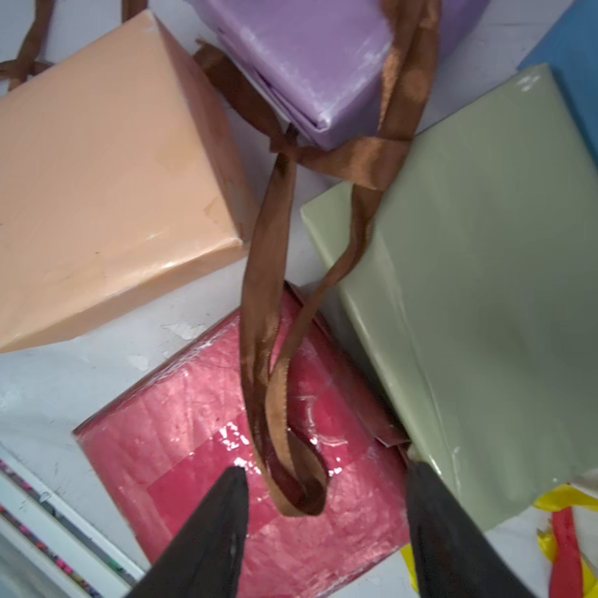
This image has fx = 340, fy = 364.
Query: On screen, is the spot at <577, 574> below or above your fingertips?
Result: below
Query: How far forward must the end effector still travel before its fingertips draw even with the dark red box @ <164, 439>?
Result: 5.8 cm
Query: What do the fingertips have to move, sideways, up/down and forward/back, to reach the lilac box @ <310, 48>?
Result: left by 0.7 cm, up by 11.2 cm, forward by 12.0 cm
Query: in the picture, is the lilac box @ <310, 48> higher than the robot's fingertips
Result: yes
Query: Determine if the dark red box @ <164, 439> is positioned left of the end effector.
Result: yes
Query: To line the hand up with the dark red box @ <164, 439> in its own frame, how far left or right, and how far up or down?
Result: left by 8.1 cm, down by 5.0 cm
